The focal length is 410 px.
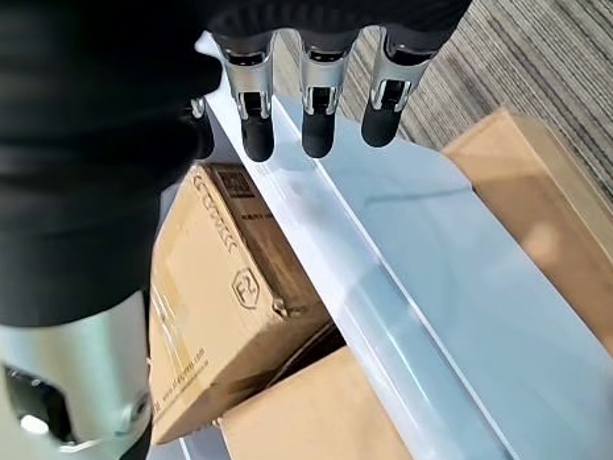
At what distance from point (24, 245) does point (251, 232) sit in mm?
212

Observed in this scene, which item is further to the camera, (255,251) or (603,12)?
(603,12)

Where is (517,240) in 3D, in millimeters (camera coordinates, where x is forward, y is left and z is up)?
(367, -186, -9)

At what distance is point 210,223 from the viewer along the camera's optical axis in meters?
0.28

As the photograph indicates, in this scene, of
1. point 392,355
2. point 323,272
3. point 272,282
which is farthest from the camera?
point 272,282

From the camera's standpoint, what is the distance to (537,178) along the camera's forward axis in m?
0.36

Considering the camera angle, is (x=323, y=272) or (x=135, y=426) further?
(x=323, y=272)

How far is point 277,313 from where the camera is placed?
0.796 ft

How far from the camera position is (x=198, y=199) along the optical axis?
0.28 m

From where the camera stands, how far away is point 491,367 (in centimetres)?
18.6

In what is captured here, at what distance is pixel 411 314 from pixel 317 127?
3.08 inches

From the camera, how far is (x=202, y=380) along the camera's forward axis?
314 mm

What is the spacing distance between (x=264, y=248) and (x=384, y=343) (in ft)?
0.46

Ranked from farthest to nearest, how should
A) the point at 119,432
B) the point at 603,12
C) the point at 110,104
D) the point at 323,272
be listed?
1. the point at 603,12
2. the point at 323,272
3. the point at 119,432
4. the point at 110,104

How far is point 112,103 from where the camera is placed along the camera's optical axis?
1.96 inches

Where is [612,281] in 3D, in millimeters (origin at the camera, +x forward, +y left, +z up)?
(331, -242, -40)

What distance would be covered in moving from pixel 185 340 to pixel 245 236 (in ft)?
0.39

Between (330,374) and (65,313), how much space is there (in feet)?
0.78

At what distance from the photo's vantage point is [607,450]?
21.3 cm

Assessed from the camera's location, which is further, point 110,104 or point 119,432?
point 119,432

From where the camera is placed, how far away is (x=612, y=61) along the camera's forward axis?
47.6 centimetres

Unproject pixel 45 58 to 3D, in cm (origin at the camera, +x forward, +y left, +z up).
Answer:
(4.4, 2.8, 1.9)

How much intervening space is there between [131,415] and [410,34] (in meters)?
0.10
